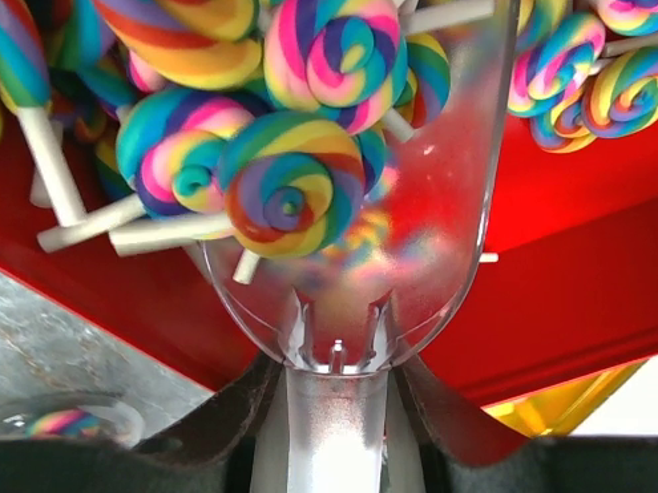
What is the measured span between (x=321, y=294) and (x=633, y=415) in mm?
633

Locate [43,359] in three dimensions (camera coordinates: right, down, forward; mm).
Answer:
(-95, 38, 174)

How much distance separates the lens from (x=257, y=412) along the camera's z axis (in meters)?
0.088

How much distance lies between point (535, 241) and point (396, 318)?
136 millimetres

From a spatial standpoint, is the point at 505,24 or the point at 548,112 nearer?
the point at 505,24

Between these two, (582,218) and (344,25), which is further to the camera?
(582,218)

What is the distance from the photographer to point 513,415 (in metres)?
0.423

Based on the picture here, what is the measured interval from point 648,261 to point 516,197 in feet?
0.182

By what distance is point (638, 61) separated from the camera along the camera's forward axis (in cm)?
12.8

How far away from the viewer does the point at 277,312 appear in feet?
0.338

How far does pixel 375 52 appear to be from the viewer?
0.253ft

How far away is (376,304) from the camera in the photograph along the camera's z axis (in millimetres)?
102

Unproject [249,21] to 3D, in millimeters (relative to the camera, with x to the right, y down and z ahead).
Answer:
(-11, -32, 76)

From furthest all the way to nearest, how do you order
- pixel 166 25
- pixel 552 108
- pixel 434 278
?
pixel 552 108, pixel 434 278, pixel 166 25

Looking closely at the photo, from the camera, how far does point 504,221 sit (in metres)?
0.206

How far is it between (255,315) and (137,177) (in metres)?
0.035

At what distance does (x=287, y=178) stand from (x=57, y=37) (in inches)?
1.79

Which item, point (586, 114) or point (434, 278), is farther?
point (586, 114)

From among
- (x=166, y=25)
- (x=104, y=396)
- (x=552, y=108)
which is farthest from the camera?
(x=104, y=396)

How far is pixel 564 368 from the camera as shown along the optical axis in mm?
186

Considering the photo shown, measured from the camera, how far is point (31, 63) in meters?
0.080

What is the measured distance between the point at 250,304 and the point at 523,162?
12.0 centimetres

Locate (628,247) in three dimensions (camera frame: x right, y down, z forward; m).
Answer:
(0.116, 0.001, 0.197)
